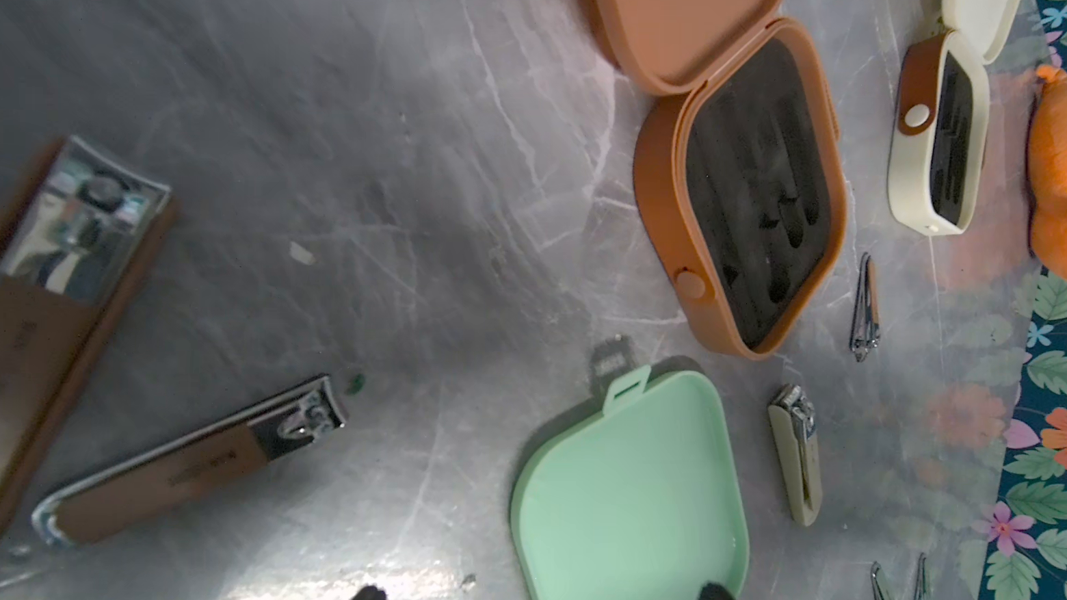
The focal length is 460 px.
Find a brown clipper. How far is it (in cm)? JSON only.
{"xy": [193, 464], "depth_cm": 9.6}
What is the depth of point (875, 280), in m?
0.288
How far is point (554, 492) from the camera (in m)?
0.160
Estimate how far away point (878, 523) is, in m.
0.349
